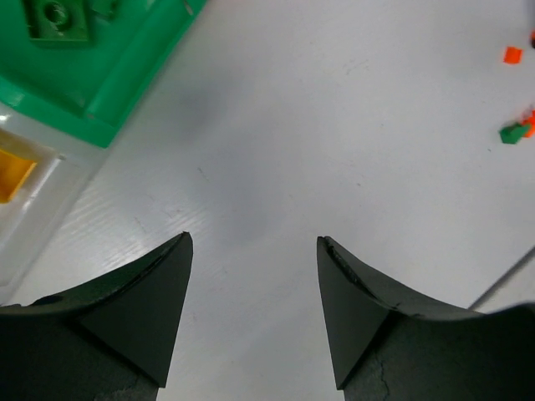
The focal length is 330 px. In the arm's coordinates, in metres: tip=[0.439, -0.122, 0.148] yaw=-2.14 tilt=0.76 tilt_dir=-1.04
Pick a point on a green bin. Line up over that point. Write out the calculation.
Green bin: pixel (125, 79)
Where the gripper would land: (196, 190)
Gap right in the picture ≈ -0.049 m
Gap up in the picture ≈ 0.079 m
Picture right, in the arm's axes = (cos(yaw), sin(yaw)) = (cos(-2.14), sin(-2.14)) = (-0.539, -0.842)
Picture up, in the arm's axes = (-sin(yaw), cos(yaw)) = (0.842, -0.539)
Move = gap right × picture right + gap up × picture up = -0.049 × (-0.539, -0.842) + 0.079 × (0.842, -0.539) = (0.093, -0.001) m
New position = tip + move = (0.439, -0.122) + (0.093, -0.001) = (0.532, -0.123) m
Distance to move = √(0.093² + (-0.001)²) = 0.093 m
Lined up already (within 0.02 m)? 0.093 ≥ 0.02, so no
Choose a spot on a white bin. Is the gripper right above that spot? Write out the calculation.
White bin: pixel (38, 208)
Where the gripper would land: (196, 190)
Gap right in the picture ≈ -0.103 m
Gap up in the picture ≈ 0.003 m
Picture right, in the arm's axes = (cos(yaw), sin(yaw)) = (cos(-2.14), sin(-2.14)) = (-0.539, -0.842)
Picture up, in the arm's axes = (-sin(yaw), cos(yaw)) = (0.842, -0.539)
Move = gap right × picture right + gap up × picture up = -0.103 × (-0.539, -0.842) + 0.003 × (0.842, -0.539) = (0.058, 0.085) m
New position = tip + move = (0.439, -0.122) + (0.058, 0.085) = (0.497, -0.037) m
Distance to move = √(0.058² + 0.085²) = 0.103 m
Lined up (within 0.02 m)? 0.103 ≥ 0.02, so no
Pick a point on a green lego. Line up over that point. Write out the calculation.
Green lego: pixel (57, 17)
Where the gripper would land: (196, 190)
Gap right in the picture ≈ -0.084 m
Gap up in the picture ≈ 0.115 m
Picture right, in the arm's axes = (cos(yaw), sin(yaw)) = (cos(-2.14), sin(-2.14)) = (-0.539, -0.842)
Picture up, in the arm's axes = (-sin(yaw), cos(yaw)) = (0.842, -0.539)
Move = gap right × picture right + gap up × picture up = -0.084 × (-0.539, -0.842) + 0.115 × (0.842, -0.539) = (0.142, 0.009) m
New position = tip + move = (0.439, -0.122) + (0.142, 0.009) = (0.581, -0.113) m
Distance to move = √(0.142² + 0.009²) = 0.142 m
Lined up already (within 0.02 m)? 0.142 ≥ 0.02, so no
